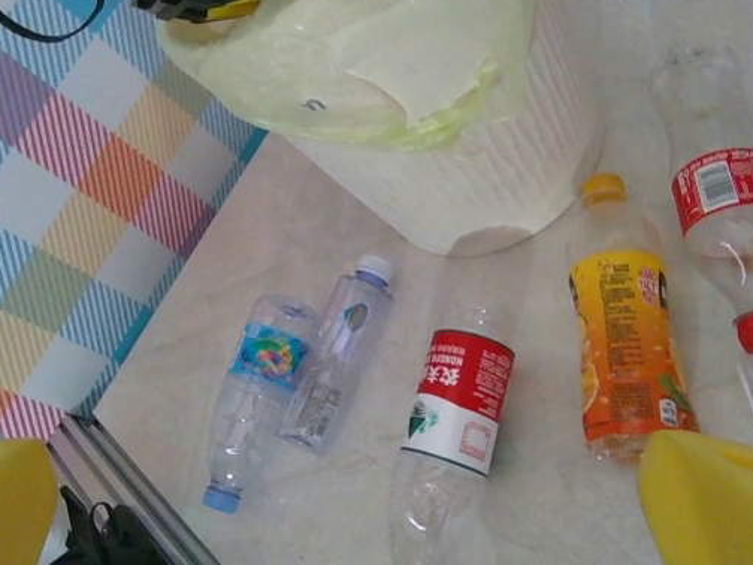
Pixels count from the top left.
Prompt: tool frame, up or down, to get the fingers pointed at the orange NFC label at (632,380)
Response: Go down.

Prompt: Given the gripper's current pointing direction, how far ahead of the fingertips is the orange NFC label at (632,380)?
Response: That'd be 0.206 m.

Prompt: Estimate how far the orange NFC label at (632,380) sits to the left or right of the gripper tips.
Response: Should be 0.172 m to the right.

